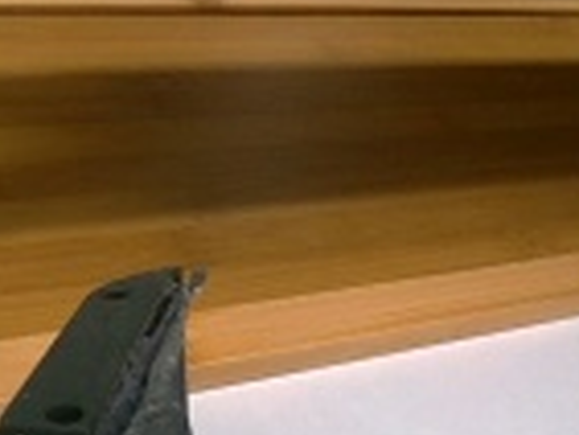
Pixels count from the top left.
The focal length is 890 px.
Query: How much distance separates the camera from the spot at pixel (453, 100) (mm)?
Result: 380 millimetres
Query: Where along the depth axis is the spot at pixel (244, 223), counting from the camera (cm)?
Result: 28.1 centimetres
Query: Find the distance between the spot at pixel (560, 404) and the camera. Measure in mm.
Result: 246 millimetres
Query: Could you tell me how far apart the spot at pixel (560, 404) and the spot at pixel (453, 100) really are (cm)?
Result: 16.8 centimetres
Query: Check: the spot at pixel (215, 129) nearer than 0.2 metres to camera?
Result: no
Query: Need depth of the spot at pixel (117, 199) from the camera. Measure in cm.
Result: 27.9 centimetres
